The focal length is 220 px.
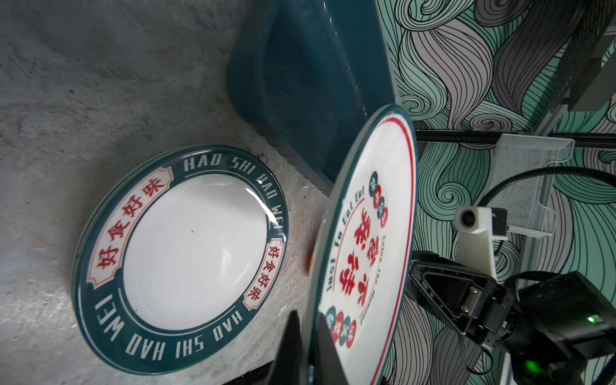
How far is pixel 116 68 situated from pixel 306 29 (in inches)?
9.51

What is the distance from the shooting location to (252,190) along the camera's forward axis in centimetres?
24.9

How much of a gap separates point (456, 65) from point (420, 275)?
0.609m

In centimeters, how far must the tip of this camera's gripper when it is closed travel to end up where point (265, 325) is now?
29.5

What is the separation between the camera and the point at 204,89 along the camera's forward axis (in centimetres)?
20.9

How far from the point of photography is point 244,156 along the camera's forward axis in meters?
0.216

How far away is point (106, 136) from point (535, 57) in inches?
32.04

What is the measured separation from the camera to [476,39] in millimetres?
510

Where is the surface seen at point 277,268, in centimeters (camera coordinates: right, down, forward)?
(-3.5, 8.8, 29.2)

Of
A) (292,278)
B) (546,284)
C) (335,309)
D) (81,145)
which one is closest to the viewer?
(335,309)

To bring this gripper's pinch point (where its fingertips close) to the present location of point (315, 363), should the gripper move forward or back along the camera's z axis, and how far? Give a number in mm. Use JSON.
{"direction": "back", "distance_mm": 28}

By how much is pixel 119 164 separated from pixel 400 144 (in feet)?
0.711

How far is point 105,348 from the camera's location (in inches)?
5.91

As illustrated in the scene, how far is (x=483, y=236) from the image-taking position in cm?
25.8

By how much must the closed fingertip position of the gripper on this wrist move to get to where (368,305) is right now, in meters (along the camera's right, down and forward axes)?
(0.058, 0.036, 0.093)

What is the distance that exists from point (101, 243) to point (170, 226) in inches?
2.09

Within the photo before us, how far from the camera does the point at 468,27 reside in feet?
1.611

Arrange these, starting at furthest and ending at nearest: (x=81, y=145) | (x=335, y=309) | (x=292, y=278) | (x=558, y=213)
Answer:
(x=558, y=213)
(x=292, y=278)
(x=81, y=145)
(x=335, y=309)

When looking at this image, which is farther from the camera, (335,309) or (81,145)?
(81,145)

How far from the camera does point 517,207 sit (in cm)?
64.3

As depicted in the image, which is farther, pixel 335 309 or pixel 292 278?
pixel 292 278

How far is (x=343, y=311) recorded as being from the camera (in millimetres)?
141

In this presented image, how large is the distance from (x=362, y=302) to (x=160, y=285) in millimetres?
176

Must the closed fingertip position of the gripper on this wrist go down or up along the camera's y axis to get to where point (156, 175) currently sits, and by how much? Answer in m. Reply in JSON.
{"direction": "up", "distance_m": 0.066}

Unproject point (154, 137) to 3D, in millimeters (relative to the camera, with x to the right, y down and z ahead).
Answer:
(-126, -48, 183)

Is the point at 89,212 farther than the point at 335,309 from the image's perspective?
Yes

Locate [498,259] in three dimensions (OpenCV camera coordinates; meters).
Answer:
(0.617, 0.179, 0.680)
